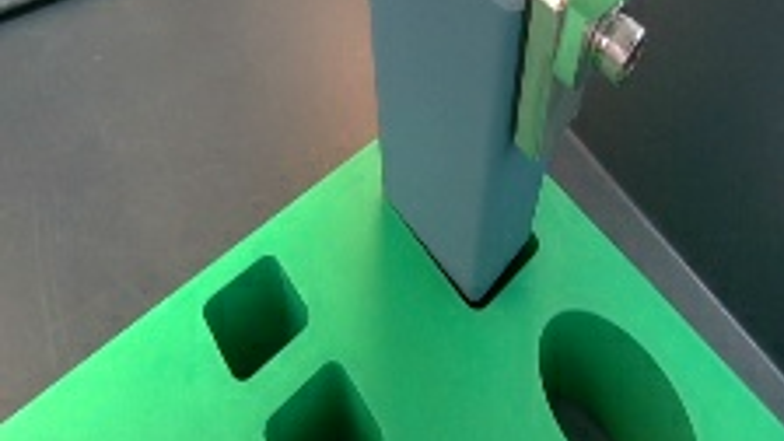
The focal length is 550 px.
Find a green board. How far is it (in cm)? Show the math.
Position in the image: (320, 411)
Endpoints: (75, 371), (729, 371)
Size in pixels = 729 - 75 = 654 px
True size ~ 20.8 cm
Depth = focal length * true size / size in pixels = 550 * 20.8 / 654 = 17.5 cm
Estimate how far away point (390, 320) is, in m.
0.181
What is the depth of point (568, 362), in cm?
20.5
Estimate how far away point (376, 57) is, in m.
0.158
